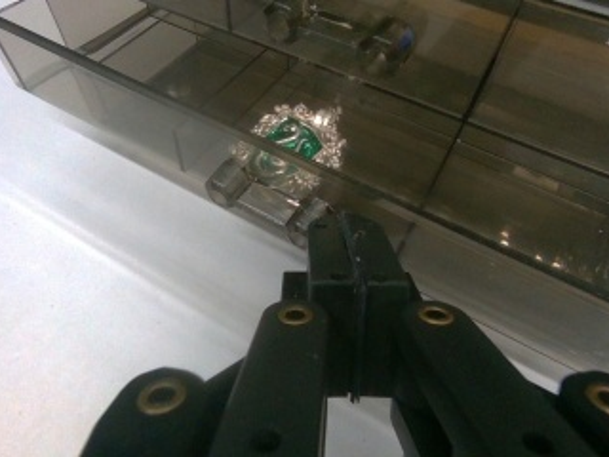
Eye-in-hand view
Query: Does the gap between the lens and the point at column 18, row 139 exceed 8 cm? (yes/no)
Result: yes
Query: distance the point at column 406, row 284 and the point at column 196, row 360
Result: Roughly 8.9 cm in a straight line.
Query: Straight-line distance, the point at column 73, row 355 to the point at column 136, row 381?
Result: They're about 9.6 cm apart.
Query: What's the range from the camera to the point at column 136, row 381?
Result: Roughly 5.9 cm from the viewpoint.
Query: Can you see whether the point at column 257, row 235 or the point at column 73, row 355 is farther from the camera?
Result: Farther: the point at column 257, row 235
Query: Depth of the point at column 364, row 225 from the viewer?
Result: About 9.3 cm.
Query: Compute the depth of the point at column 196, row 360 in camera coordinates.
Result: The depth is 13.8 cm.
